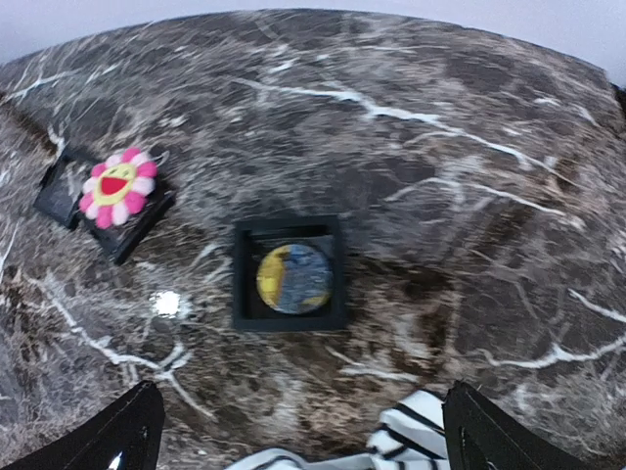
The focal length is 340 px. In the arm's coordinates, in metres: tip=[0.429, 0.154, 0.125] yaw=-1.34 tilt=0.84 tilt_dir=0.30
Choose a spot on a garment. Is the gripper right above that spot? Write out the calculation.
Garment: pixel (407, 441)
Spot straight below the gripper: (320, 385)
Gap right in the image ≈ 0.049 m
Gap up in the image ≈ -0.035 m
Image right, in the arm's axes = (cos(yaw), sin(yaw)) = (cos(-1.34), sin(-1.34)) = (0.229, -0.973)
Image up, in the arm's axes = (-sin(yaw), cos(yaw)) = (0.973, 0.229)
Move = gap right × image right + gap up × image up = 0.049 × (0.229, -0.973) + (-0.035) × (0.973, 0.229) = (-0.023, -0.056) m
Target = tip + move = (0.429, 0.154) + (-0.023, -0.056) = (0.406, 0.098) m
Distance to move = √((-0.023)² + (-0.056)²) = 0.061 m
Lined up (within 0.02 m)? 0.061 ≥ 0.02, so no
